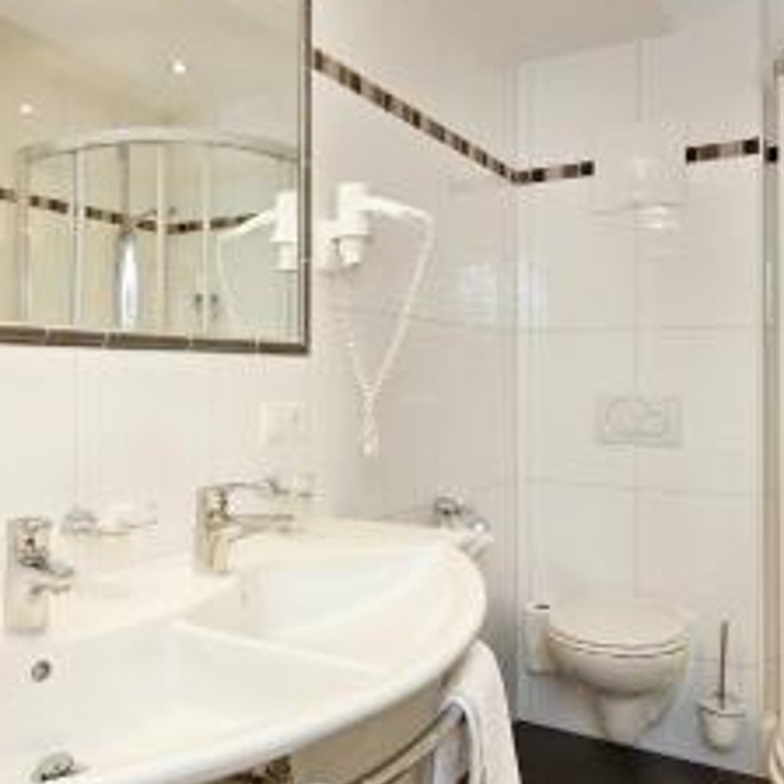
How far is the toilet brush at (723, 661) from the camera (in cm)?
237.5
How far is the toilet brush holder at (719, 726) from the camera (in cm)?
233.2
